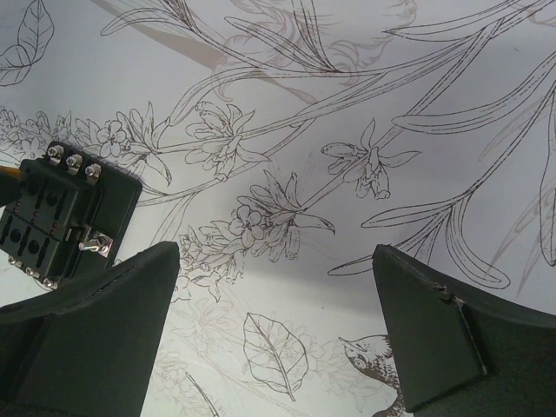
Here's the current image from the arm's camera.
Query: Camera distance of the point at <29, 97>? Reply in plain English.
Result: Relative to the camera, the point at <29, 97> sits at a depth of 22.3 cm.
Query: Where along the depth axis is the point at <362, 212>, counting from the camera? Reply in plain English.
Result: In this image, the depth of the point at <362, 212> is roughly 17.1 cm.
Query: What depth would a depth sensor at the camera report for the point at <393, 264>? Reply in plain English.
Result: In camera coordinates, the point at <393, 264> has a depth of 12.7 cm.
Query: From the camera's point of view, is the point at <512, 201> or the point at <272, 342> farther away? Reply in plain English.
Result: Measured from the camera, the farther of the point at <272, 342> and the point at <512, 201> is the point at <272, 342>.
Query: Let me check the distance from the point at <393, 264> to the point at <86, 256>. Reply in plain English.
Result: The distance separating the point at <393, 264> and the point at <86, 256> is roughly 17.7 cm.
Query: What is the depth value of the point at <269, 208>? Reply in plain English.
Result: The point at <269, 208> has a depth from the camera of 18.2 cm.
